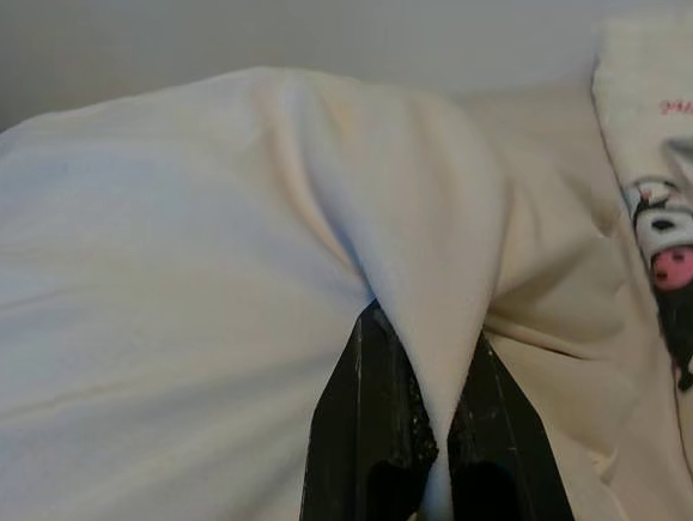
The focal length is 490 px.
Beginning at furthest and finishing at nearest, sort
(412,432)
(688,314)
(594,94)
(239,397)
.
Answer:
(594,94) > (688,314) > (239,397) > (412,432)

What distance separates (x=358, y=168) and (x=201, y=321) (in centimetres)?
4.9

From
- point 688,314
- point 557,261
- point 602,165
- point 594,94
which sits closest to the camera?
point 557,261

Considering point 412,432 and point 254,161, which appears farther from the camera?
point 254,161

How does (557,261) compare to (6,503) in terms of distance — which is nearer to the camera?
(6,503)

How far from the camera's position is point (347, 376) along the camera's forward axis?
0.075 m

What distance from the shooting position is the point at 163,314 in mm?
106

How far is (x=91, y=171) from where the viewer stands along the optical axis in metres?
0.138

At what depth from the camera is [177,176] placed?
0.423ft

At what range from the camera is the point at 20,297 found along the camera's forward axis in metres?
0.112

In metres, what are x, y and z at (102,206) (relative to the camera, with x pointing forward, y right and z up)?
(0.129, -0.064, 0.014)

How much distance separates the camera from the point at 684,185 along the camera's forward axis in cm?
48.5

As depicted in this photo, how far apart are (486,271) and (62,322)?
90mm

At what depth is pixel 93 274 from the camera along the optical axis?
114mm

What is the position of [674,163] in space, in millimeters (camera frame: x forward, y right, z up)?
(516, 360, 106)

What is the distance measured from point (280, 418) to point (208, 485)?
0.053 ft

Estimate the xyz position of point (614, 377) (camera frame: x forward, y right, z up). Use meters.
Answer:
(0.138, 0.077, -0.034)

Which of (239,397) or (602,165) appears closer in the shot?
(239,397)

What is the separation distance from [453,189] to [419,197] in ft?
0.034

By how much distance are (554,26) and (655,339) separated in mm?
614

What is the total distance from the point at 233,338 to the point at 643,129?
2.143 ft

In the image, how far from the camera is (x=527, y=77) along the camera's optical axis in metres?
0.832

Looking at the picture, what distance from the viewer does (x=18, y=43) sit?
966 millimetres
